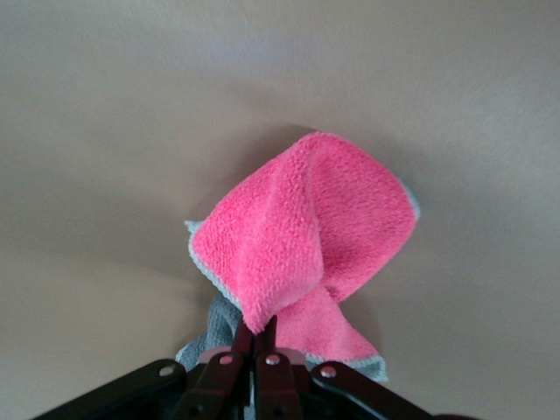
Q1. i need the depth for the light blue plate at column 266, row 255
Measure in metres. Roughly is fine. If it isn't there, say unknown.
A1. unknown

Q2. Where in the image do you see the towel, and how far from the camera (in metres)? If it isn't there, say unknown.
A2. column 306, row 235, 0.15 m

